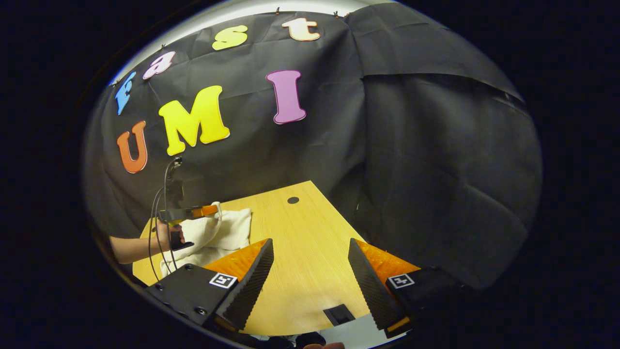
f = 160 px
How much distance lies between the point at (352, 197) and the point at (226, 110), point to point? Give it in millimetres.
915mm
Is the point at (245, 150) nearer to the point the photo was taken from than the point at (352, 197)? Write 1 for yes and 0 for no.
1
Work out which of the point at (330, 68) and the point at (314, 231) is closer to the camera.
the point at (314, 231)
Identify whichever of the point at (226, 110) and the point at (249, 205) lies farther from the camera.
the point at (249, 205)
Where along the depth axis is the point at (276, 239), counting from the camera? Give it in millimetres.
484mm
